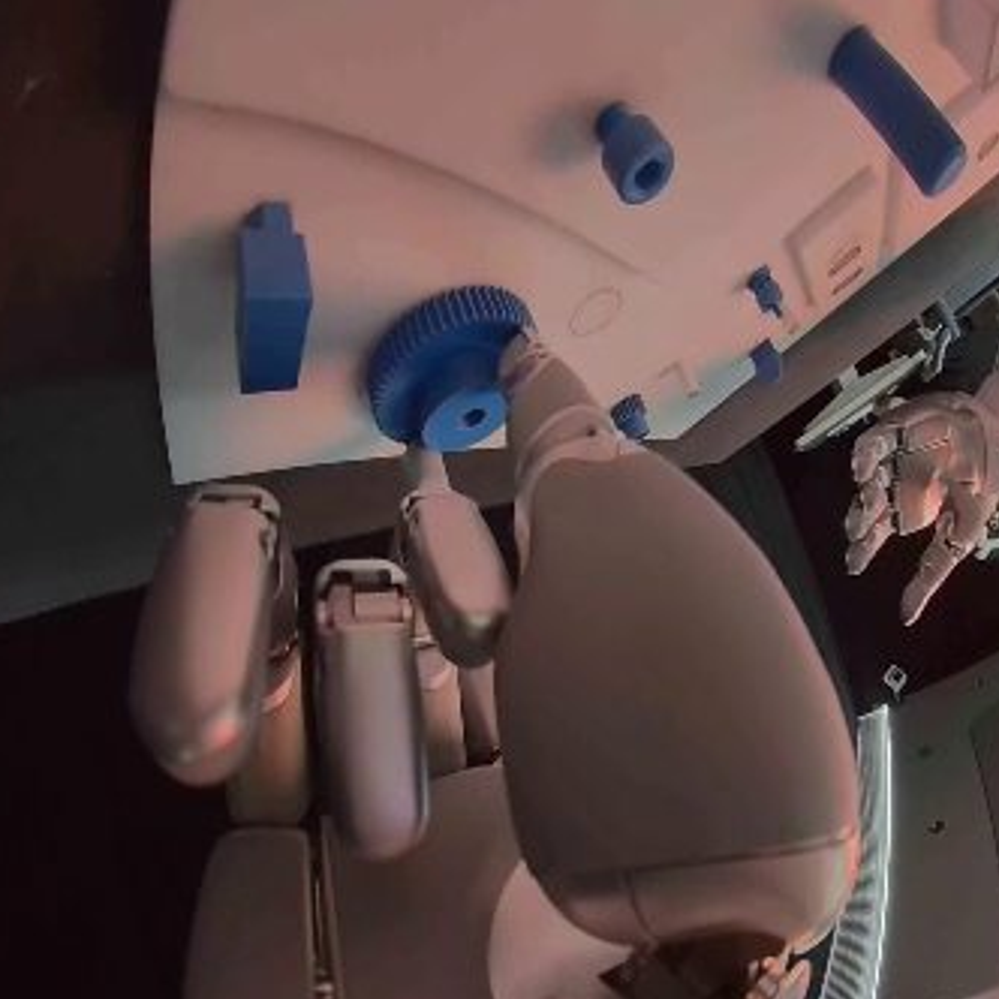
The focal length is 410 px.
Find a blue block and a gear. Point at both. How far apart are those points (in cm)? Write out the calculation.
Blue block: at (275, 296), depth ~ 5.5 cm
Gear: at (449, 365), depth ~ 11.1 cm
Gap across the image ~ 2.0 cm
Depth gap = 11.1 - 5.5 = 5.6 cm
Straight-line distance = sqrt(gap across the image**2 + depth gap**2) = sqrt(2.0**2 + 5.6**2) = 5.9 cm
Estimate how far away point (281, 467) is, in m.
0.14
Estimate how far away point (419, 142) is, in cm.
6.0
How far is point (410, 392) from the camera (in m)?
0.11
